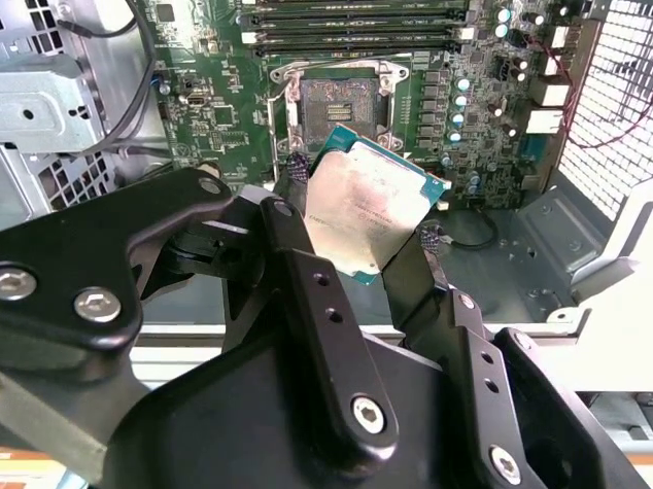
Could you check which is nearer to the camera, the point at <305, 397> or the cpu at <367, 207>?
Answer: the point at <305, 397>
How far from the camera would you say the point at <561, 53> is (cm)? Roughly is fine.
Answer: 28 centimetres
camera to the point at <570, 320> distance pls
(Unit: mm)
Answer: 243 millimetres
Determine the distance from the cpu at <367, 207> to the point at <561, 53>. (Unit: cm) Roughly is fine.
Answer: 23 centimetres
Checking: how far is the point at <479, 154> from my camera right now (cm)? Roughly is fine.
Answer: 34 centimetres
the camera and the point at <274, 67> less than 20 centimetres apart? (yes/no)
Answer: no
